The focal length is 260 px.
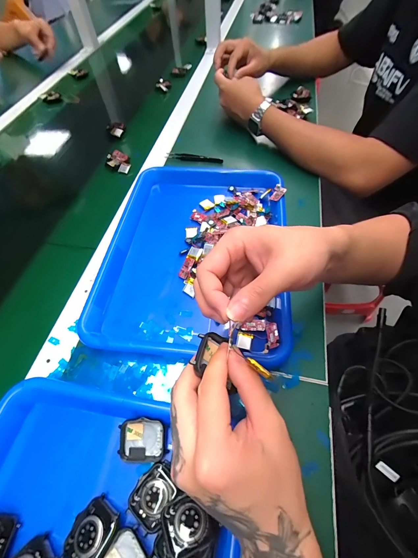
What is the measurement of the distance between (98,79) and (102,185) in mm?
377

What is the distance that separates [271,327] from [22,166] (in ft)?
3.961

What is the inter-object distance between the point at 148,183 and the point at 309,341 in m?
0.362

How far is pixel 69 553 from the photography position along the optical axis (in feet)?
0.697

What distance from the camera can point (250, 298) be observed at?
19.5cm

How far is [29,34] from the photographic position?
74.6 centimetres

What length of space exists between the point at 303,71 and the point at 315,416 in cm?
78.8

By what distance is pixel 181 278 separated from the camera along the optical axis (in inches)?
14.35

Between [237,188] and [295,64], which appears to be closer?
[237,188]

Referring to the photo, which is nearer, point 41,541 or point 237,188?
point 41,541

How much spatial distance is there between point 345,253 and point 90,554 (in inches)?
12.90

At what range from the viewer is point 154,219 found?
0.444 m

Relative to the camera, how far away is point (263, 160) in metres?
0.517

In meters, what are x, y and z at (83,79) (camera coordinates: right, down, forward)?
(-0.386, -0.615, 0.806)

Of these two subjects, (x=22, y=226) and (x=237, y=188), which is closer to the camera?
(x=237, y=188)

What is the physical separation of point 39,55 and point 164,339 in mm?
969

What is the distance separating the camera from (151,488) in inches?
9.22

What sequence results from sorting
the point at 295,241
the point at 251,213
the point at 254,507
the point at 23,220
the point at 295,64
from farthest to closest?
the point at 23,220, the point at 295,64, the point at 251,213, the point at 295,241, the point at 254,507

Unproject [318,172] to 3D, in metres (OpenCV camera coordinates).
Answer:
(0.197, -0.191, 0.471)

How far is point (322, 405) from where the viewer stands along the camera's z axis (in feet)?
0.915

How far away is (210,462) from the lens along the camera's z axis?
14.1 centimetres

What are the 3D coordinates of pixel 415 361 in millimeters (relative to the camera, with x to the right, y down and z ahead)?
(300, 119, 380)

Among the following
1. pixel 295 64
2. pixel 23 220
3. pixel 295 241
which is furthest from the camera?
pixel 23 220
